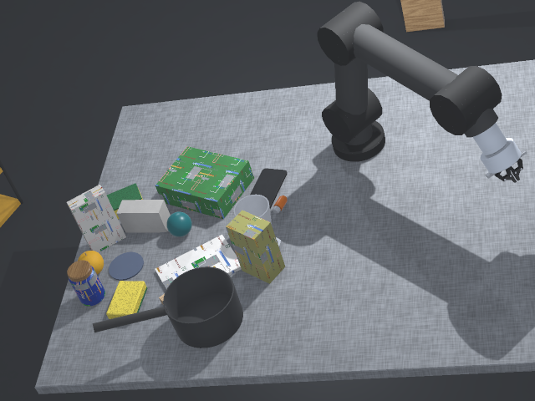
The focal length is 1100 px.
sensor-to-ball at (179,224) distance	9.2 feet
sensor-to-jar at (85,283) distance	8.8 feet
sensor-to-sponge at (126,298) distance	8.8 feet
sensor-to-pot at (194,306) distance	8.7 feet
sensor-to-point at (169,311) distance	8.5 feet
